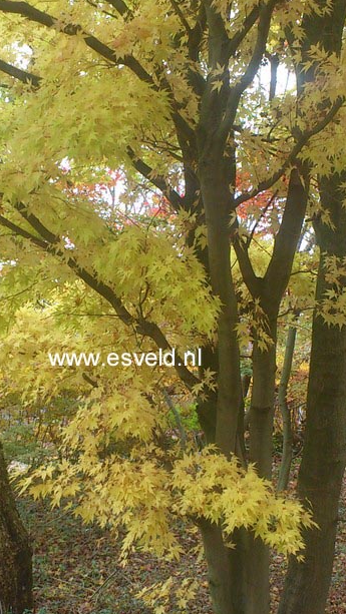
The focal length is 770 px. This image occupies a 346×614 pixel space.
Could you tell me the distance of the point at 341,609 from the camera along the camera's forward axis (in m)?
6.59

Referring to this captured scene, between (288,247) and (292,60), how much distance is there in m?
0.97

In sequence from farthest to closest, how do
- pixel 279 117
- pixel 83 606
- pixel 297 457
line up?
1. pixel 297 457
2. pixel 83 606
3. pixel 279 117

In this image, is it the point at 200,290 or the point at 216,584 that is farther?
the point at 216,584

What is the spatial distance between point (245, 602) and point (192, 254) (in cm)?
205

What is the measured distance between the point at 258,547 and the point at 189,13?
2825mm

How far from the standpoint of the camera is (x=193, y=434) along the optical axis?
7.24m

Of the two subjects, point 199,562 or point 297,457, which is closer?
point 199,562

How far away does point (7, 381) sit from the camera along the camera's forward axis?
5587 millimetres

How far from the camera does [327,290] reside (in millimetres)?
4441

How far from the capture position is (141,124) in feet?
11.2

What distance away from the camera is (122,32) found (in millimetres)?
3337

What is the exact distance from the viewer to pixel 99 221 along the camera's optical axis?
347 centimetres

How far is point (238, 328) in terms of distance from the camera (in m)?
3.93

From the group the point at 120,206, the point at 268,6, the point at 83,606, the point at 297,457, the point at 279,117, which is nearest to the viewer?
the point at 268,6

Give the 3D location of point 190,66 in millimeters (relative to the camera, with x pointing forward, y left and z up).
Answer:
(3757, -77, 1138)

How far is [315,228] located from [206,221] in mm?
1270

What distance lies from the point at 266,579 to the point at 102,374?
159 cm

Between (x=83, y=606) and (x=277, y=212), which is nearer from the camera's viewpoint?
(x=277, y=212)

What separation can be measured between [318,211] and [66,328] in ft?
5.42

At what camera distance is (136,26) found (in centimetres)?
336

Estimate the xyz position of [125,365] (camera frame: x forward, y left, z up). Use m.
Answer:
(3.81, 0.23, -0.29)

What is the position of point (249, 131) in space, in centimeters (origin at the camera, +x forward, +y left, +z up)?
(417, -40, 92)
